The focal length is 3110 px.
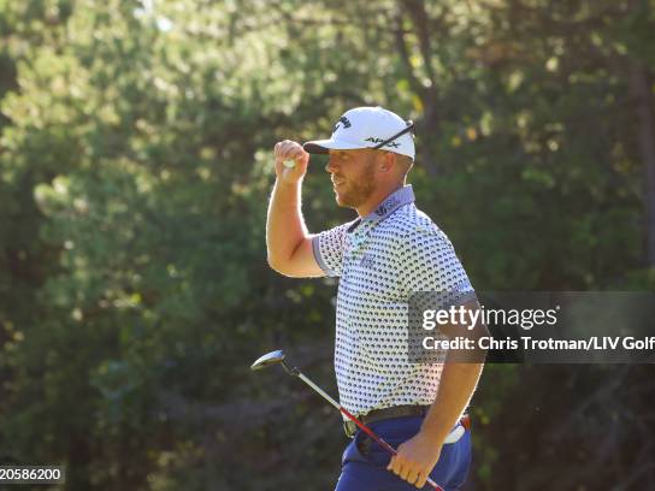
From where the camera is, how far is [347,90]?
3275cm

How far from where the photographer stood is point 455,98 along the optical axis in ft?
108

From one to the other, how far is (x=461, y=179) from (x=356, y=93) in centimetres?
316

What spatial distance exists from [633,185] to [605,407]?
233 centimetres

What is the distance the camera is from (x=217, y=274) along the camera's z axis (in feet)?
109

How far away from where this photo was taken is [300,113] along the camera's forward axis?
3341 cm

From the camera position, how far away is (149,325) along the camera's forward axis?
3795cm

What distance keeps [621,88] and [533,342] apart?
23.0m

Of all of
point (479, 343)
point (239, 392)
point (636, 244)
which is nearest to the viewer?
point (479, 343)

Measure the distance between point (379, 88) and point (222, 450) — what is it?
6044mm

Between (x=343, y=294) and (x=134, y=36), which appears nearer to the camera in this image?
(x=343, y=294)

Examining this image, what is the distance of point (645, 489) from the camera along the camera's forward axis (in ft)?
109

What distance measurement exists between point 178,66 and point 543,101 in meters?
4.82

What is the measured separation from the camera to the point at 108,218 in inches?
1360

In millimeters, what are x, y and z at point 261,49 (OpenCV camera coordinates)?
(-716, -2136, 33941)

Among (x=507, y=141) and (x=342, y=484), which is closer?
(x=342, y=484)

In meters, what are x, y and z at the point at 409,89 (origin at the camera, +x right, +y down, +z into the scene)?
(0.84, -1.59, 31.79)

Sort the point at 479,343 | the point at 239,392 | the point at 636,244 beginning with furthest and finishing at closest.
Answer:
the point at 239,392, the point at 636,244, the point at 479,343

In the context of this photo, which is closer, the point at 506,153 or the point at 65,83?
the point at 506,153

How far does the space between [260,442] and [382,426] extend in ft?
92.7

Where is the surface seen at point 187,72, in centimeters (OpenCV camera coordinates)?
(-151, -187, 3357)

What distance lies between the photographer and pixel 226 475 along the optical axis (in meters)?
36.2

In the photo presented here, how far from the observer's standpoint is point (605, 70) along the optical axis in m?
32.4
